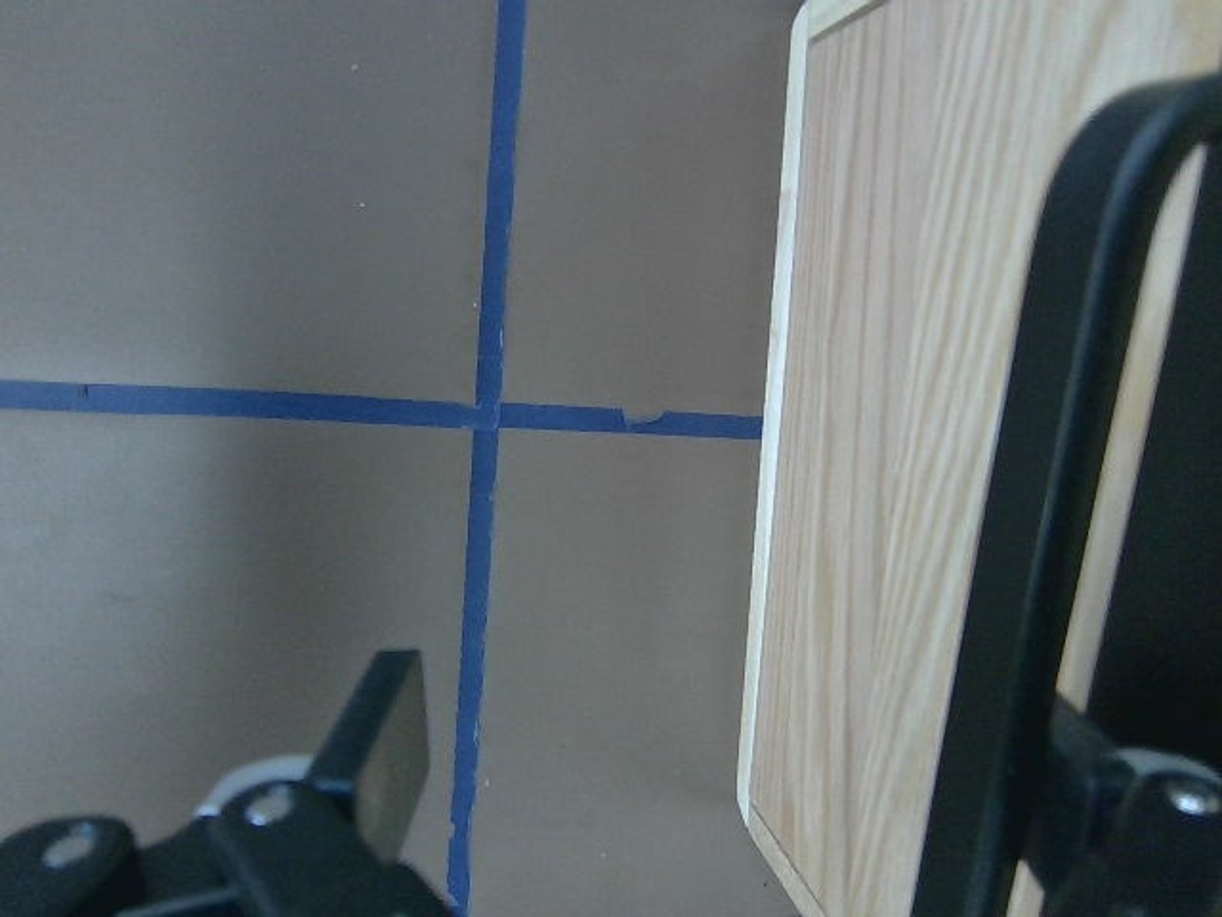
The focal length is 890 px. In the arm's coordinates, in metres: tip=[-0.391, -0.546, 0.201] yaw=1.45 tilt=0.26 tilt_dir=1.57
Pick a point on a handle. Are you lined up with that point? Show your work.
Handle: at (1030, 574)
Going straight down, the gripper lands at: (538, 470)
Error right in the image ≈ 0.026 m
Error up in the image ≈ 0.031 m (as if seen from straight overhead; perspective puts the point's pixel below the landing spot)
Image right, in the arm's axes = (cos(yaw), sin(yaw)) = (cos(1.45), sin(1.45)) = (0.121, 0.993)
Image up, in the arm's axes = (-sin(yaw), cos(yaw)) = (-0.993, 0.121)
Move = error right × image right + error up × image up = 0.026 × (0.121, 0.993) + 0.031 × (-0.993, 0.121) = (-0.028, 0.030) m
New position = tip + move = (-0.391, -0.546) + (-0.028, 0.030) = (-0.419, -0.516) m
Distance to move = √((-0.028)² + 0.030²) = 0.041 m
Lined up (within 0.02 m)? 0.041 ≥ 0.02, so no
